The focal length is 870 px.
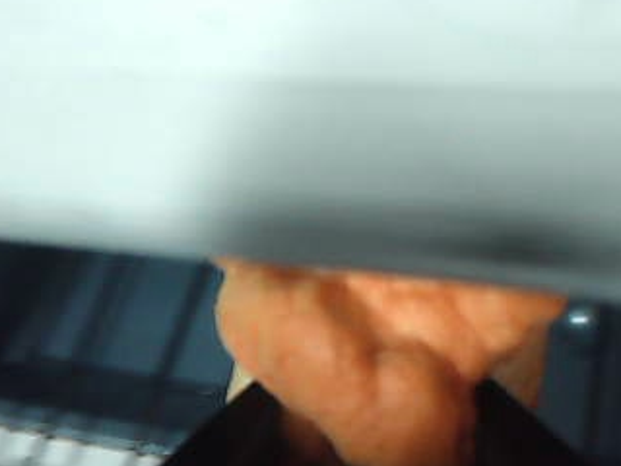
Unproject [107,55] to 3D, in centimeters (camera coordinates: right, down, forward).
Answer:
(-1.2, -1.1, 5.5)

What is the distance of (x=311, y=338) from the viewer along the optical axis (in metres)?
0.097

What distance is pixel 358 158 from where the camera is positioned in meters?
0.051

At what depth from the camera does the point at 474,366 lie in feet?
0.323

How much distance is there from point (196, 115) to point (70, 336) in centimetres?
24.8

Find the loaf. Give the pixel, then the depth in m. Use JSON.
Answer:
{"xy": [381, 354], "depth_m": 0.096}

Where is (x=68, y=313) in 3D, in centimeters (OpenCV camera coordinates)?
(-7.8, 2.6, 29.2)

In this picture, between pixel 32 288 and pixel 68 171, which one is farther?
pixel 32 288

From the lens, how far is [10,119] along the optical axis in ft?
0.193

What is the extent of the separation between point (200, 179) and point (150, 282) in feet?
0.793

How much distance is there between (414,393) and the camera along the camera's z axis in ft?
0.307

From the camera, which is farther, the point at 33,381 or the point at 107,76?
the point at 33,381

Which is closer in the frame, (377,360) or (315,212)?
(315,212)

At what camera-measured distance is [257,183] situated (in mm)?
54

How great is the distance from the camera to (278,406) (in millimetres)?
111

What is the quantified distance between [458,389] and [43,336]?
217 millimetres

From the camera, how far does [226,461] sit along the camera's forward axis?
97 mm

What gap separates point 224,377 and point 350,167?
0.708ft
